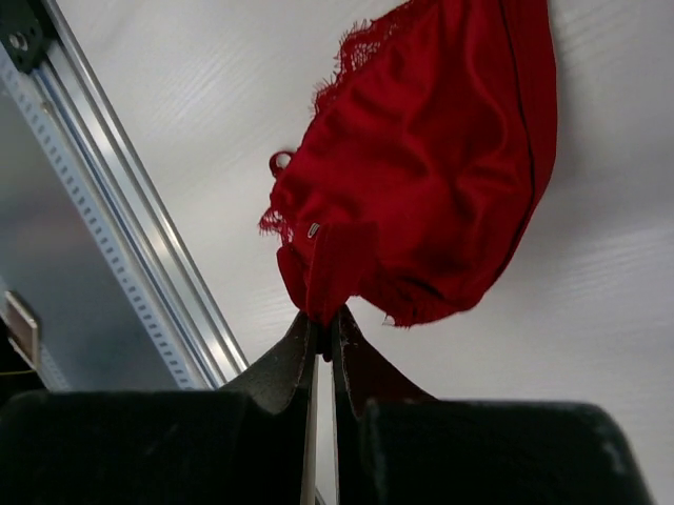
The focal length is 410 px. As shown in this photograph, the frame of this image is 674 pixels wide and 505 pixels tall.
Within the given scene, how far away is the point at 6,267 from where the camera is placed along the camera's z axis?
61.1 cm

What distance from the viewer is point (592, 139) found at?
0.530 ft

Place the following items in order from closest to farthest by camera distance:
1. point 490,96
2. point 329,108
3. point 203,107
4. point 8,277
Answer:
point 490,96 → point 329,108 → point 203,107 → point 8,277

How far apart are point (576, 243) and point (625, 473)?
0.565ft

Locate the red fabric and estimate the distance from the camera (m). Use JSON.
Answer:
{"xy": [442, 178], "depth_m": 0.175}

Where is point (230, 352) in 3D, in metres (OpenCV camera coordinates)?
(-0.097, 0.088, 0.373)

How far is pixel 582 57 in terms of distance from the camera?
15.3 centimetres

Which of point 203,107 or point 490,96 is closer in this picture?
point 490,96

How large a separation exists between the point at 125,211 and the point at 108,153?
0.053 meters

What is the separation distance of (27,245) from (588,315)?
62.1 cm

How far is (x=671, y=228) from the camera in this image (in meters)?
0.159

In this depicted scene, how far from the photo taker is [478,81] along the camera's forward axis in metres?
0.157

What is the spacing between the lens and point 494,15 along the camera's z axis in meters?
0.153

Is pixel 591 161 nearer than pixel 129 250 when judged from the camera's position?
Yes

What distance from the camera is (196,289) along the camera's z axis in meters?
0.359

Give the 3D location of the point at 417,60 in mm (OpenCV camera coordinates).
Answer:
(35, -85, 177)

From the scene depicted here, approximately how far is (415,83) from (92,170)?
0.320 metres

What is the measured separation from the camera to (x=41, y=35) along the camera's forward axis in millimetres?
321
